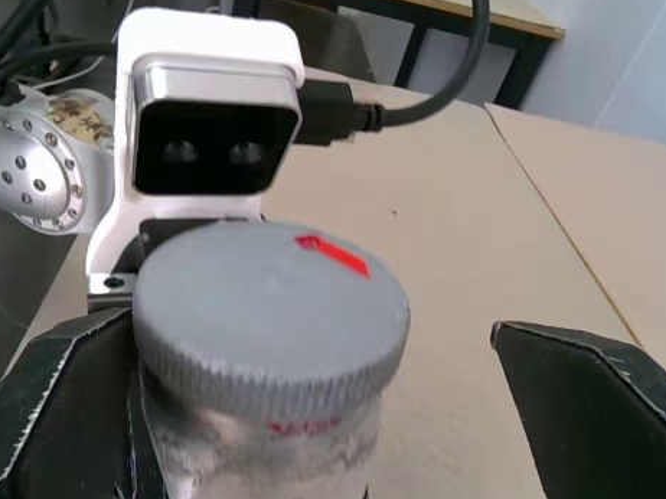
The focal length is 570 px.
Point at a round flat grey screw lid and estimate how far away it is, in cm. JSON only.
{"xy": [273, 313], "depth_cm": 9.3}
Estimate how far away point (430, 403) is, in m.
0.310
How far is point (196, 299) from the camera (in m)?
0.095
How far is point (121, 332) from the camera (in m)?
0.090
